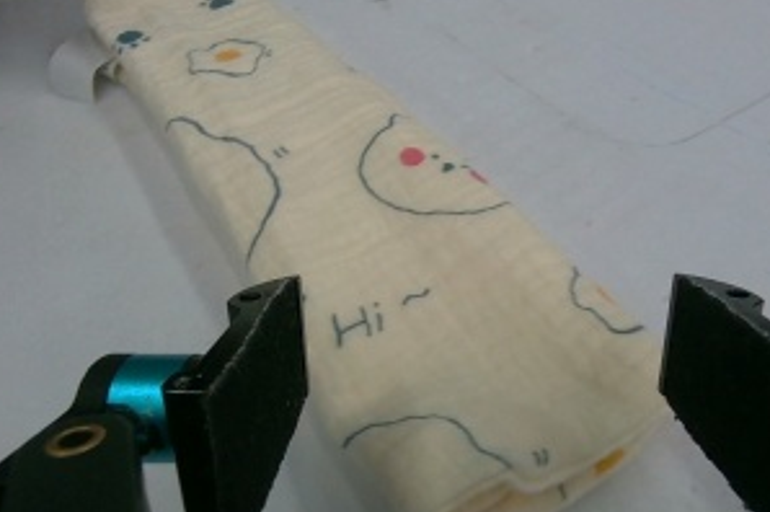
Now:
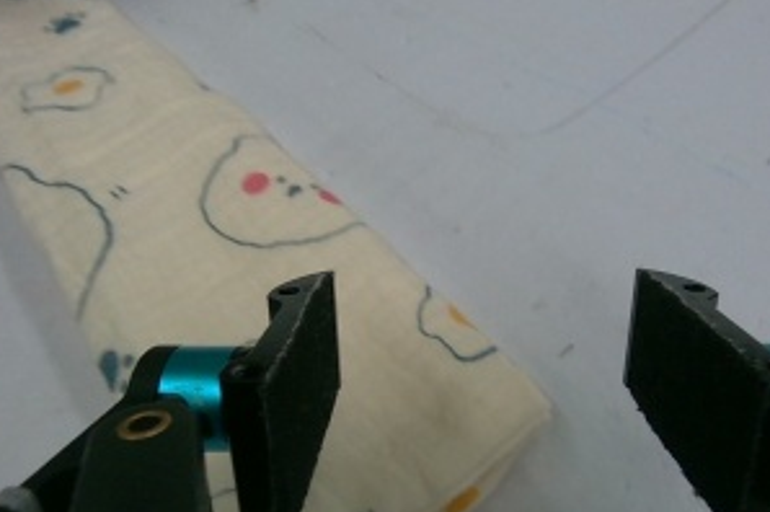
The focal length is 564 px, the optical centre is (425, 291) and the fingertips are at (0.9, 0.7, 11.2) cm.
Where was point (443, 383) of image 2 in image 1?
[598, 350]
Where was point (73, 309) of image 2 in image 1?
[244, 248]
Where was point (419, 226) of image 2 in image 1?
[555, 215]
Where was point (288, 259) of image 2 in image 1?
[445, 227]
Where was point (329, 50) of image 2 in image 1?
[461, 50]
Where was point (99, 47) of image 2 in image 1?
[253, 24]
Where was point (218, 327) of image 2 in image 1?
[379, 280]
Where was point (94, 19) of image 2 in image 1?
out of view
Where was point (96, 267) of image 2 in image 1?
[267, 214]
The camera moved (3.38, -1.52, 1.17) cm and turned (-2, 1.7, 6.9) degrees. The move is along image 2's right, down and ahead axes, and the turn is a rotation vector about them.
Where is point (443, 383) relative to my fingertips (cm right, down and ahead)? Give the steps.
In image 1: (598, 350)
Lens distortion: small
Without the rotation = (598, 350) rotated by (2, -1.7, -6.9) degrees = (584, 310)
Shift in x = 584 - 443 = 141 px
Pixels from centre = 584 - 425 = 159 px
Depth = (focal length × move right - pixels from centre × move ahead) / shift = (564 × 3.38 - 159 × 1.17) / 141 = (1906.32 - 186.03) / 141 = 1720.29 / 141 = 12.2 cm
Right of the camera = (x - centre x) × depth / focal length = (443 - 425) × 12.2 / 564 = 0.4 cm
Down from the camera = (y - centre y) × depth / focal length = (383 - 291) × 12.2 / 564 = 2.0 cm
Offset = (right, down, depth) - fingertips = (0.4, 2.0, 12.2) - (0.9, 0.7, 11.2) = (-0.5, 1.3, 1.0) cm
Would the fingertips close on that exact spot? maybe
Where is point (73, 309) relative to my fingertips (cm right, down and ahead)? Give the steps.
In image 1: (244, 248)
Lens distortion: small
Without the rotation = (244, 248) rotated by (2, -1.7, -6.9) degrees = (220, 251)
Shift in x = 220 - 73 = 147 px
Pixels from centre = 220 - 425 = -205 px
Depth = (focal length × move right - pixels from centre × move ahead) / shift = (564 × 3.38 - (-205) × 1.17) / 147 = (1906.32 - (-239.85)) / 147 = 2146.17 / 147 = 14.6 cm
Right of the camera = (x - centre x) × depth / focal length = (73 - 425) × 14.6 / 564 = -9.1 cm
Down from the camera = (y - centre y) × depth / focal length = (309 - 291) × 14.6 / 564 = 0.5 cm
Offset = (right, down, depth) - fingertips = (-9.1, 0.5, 14.6) - (0.9, 0.7, 11.2) = (-10.0, -0.2, 3.4) cm
Would the fingertips close on that exact spot? no
